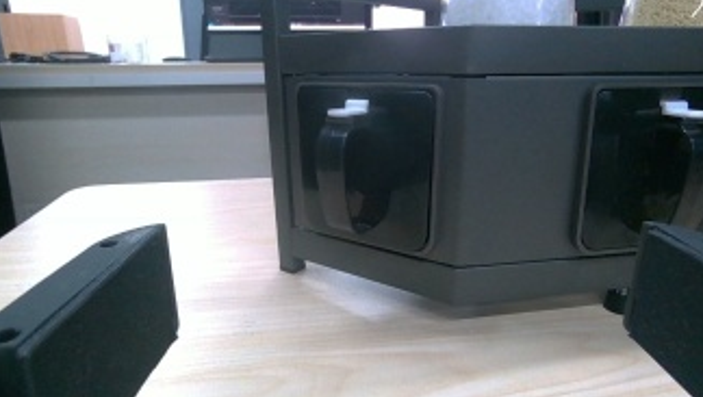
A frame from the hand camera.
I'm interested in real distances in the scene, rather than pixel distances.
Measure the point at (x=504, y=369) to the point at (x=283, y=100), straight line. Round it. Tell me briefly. That's roughly 15 centimetres.
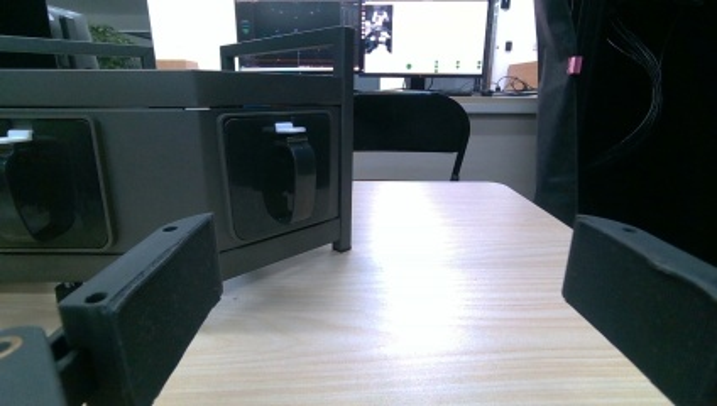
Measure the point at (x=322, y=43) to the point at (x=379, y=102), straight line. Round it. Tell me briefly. That's roughly 82 centimetres.
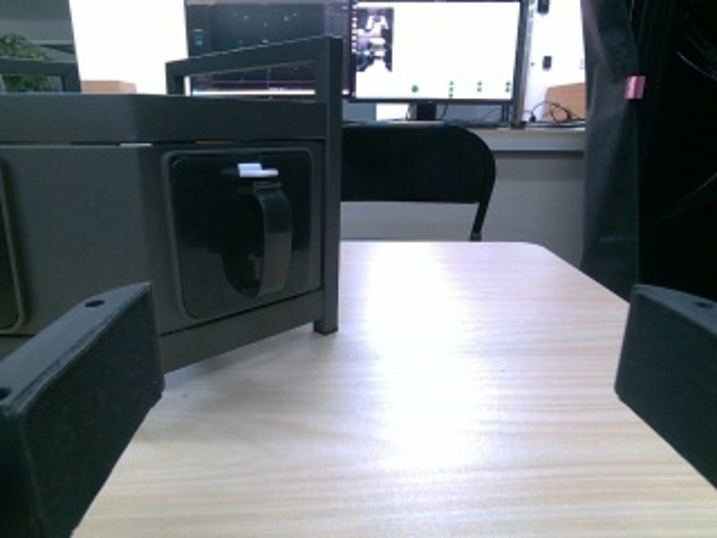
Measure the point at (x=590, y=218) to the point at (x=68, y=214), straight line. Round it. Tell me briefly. That's roughly 136 centimetres.
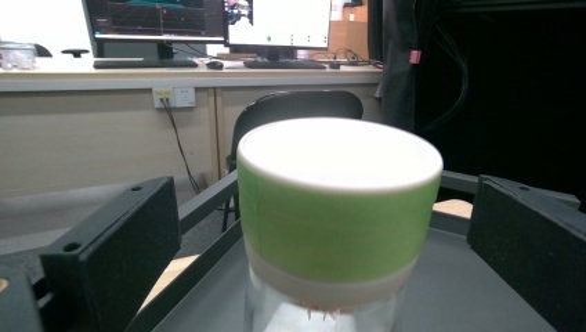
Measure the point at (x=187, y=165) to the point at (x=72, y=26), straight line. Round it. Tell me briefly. That's roughly 238 centimetres.
